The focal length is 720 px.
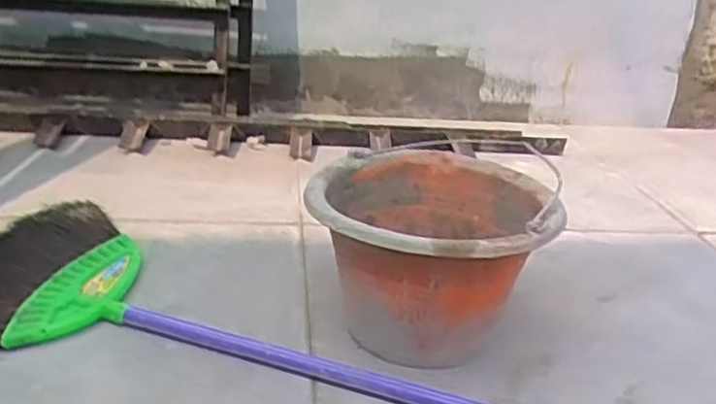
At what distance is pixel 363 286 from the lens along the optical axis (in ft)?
2.286

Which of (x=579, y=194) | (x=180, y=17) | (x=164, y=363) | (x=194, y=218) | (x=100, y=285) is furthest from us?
(x=180, y=17)

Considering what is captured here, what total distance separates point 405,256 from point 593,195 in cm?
66.4

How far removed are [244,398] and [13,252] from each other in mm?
347

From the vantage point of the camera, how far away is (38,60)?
4.634ft

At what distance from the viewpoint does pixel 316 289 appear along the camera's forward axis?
2.794ft

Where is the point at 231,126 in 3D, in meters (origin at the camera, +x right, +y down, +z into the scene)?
(-0.228, -0.135, 1.306)

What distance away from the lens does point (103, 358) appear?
27.00 inches

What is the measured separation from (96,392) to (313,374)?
0.196 m

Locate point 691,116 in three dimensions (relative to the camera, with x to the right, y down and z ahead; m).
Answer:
(0.784, -0.202, 1.706)

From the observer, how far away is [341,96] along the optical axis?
1.543 m

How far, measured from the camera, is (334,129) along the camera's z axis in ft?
4.292

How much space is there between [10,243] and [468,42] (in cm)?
102.3

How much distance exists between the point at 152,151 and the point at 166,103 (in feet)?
0.864

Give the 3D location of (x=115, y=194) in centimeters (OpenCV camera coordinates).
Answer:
(-35.7, -1.1, 107.1)

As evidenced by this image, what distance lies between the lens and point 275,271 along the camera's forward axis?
34.77 inches

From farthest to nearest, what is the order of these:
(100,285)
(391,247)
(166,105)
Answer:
(166,105)
(100,285)
(391,247)

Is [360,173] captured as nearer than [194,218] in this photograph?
Yes

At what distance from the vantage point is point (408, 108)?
152.1 centimetres

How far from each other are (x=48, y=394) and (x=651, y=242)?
0.825 meters

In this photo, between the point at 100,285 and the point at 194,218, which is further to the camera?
the point at 194,218

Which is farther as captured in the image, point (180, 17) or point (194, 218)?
point (180, 17)

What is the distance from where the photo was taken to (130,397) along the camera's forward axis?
25.18 inches
